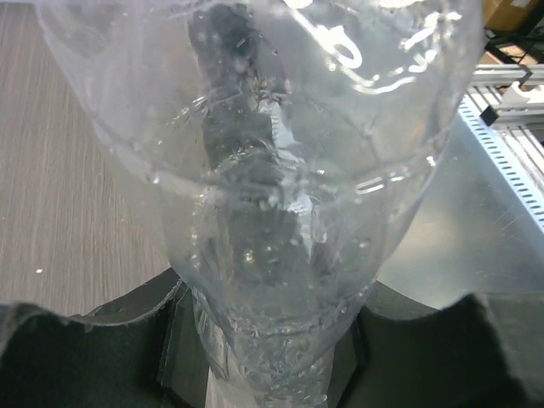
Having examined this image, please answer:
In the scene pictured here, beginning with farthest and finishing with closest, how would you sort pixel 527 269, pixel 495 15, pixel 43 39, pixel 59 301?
pixel 495 15 > pixel 43 39 > pixel 527 269 > pixel 59 301

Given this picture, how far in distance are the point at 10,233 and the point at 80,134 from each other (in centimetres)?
15.2

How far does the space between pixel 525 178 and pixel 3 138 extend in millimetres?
764

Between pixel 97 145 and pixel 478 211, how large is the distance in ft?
1.783

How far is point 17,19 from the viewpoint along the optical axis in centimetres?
54.1

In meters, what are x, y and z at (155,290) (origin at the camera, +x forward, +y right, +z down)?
(0.088, -0.031, 0.022)

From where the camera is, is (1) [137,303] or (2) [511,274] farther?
(2) [511,274]

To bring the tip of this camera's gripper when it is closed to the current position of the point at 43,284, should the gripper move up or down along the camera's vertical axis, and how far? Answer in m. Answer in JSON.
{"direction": "down", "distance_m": 0.062}

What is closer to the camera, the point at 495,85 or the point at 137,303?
the point at 137,303

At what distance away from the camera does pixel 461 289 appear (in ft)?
1.356

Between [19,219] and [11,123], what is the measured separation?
0.151 meters

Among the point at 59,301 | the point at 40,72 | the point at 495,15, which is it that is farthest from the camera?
the point at 495,15

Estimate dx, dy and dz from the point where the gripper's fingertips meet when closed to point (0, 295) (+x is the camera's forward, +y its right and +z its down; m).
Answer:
(0.175, -0.264, 0.070)

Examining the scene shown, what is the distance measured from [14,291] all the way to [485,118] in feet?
2.450

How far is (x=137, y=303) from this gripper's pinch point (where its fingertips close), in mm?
77

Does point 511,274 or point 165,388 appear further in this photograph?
point 511,274

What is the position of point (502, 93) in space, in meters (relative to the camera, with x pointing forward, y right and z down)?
(0.672, 0.468, -0.228)

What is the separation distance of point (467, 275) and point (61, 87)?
0.618 m

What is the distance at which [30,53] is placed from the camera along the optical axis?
50.4 centimetres

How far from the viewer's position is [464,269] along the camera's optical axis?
0.430 meters

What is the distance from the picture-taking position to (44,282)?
337 mm

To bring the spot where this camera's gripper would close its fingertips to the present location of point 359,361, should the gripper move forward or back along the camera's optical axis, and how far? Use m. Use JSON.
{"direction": "back", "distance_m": 0.076}

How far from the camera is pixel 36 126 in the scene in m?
0.435

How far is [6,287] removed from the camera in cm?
32.8

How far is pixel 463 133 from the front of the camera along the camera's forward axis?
57.9 cm

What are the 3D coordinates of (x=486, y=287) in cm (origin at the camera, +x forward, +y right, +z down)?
(42.0, 27.2, 10.4)

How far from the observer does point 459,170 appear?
528mm
